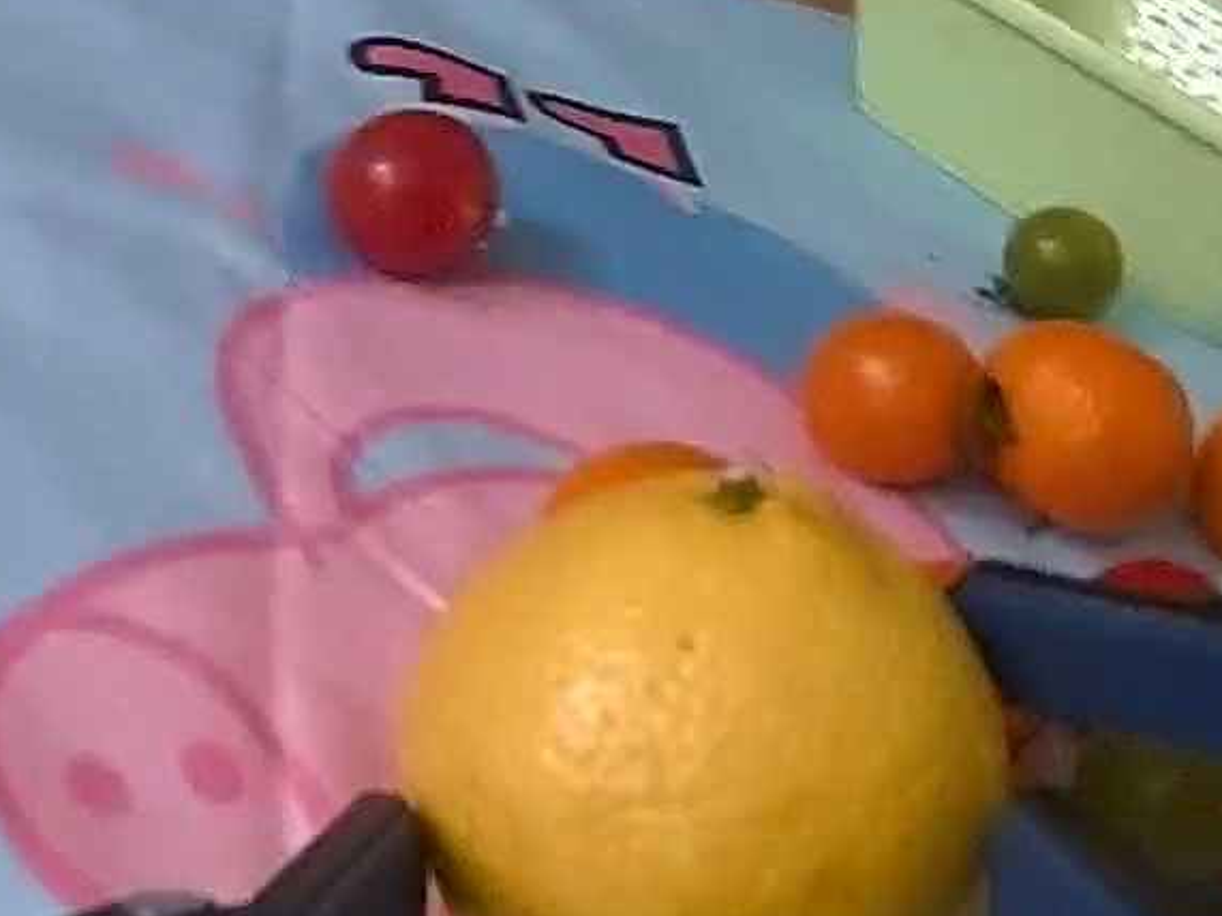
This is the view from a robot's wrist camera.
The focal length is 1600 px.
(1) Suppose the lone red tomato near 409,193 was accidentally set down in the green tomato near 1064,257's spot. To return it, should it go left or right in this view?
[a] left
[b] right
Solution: a
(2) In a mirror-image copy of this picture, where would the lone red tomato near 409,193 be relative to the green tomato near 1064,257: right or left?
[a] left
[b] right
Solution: b
